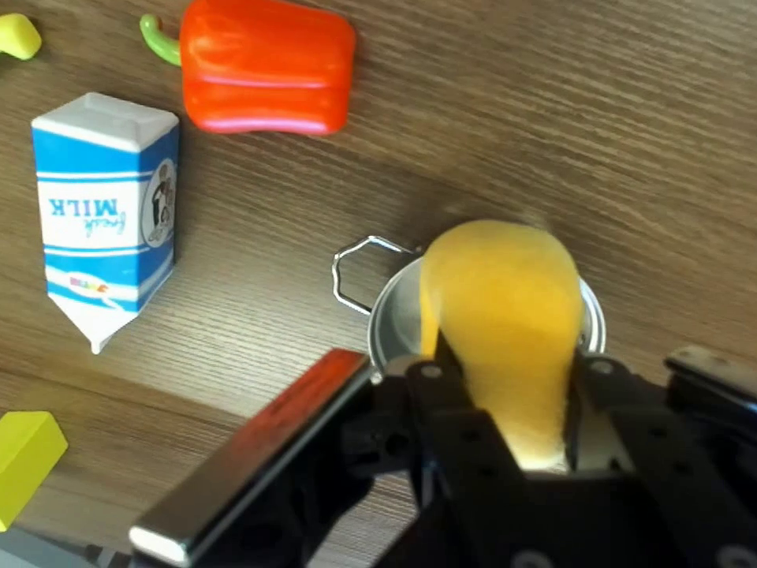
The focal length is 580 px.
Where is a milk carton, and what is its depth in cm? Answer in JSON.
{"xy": [106, 139], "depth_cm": 20.5}
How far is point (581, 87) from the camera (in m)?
0.216
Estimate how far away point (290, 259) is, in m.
0.268
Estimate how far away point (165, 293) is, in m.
0.286
